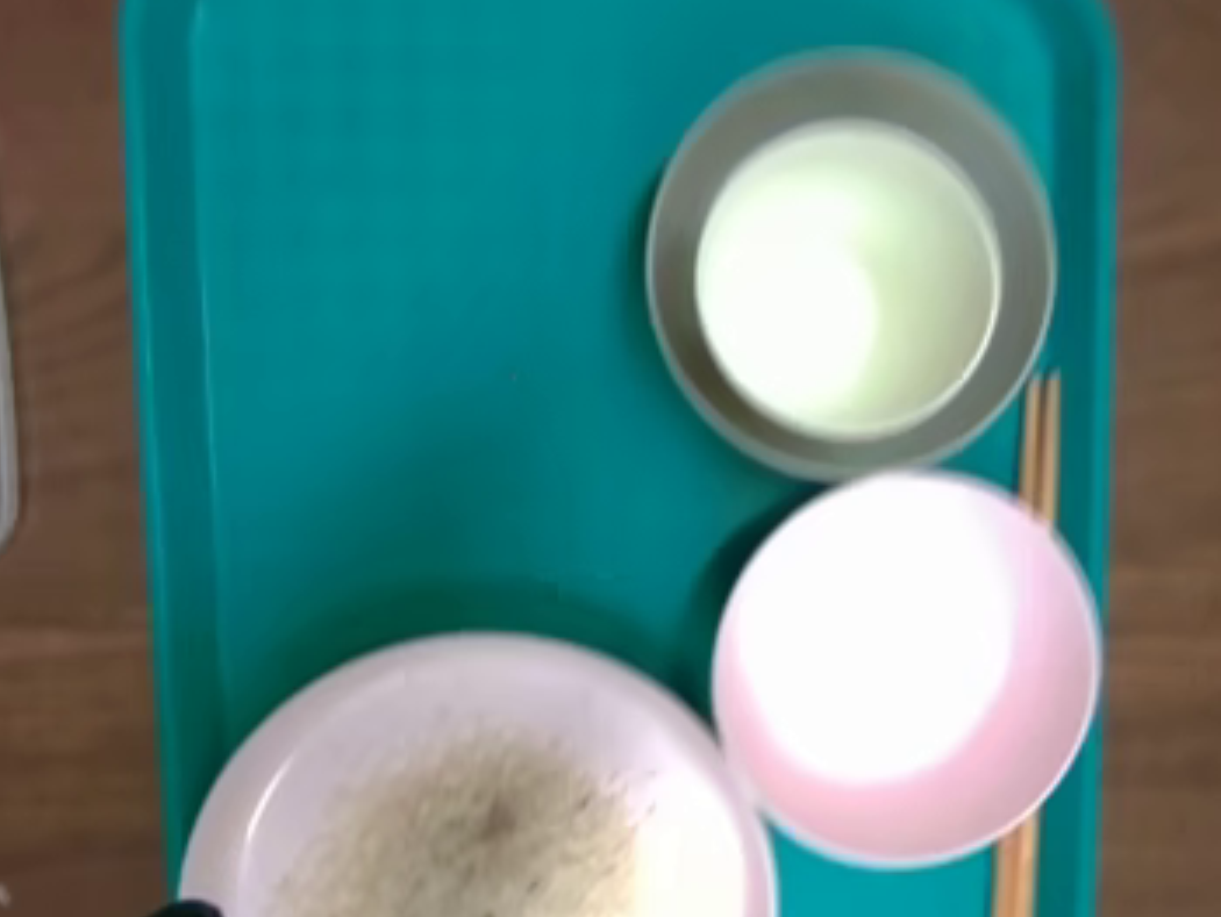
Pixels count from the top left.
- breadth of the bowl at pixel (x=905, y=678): 11.7 cm
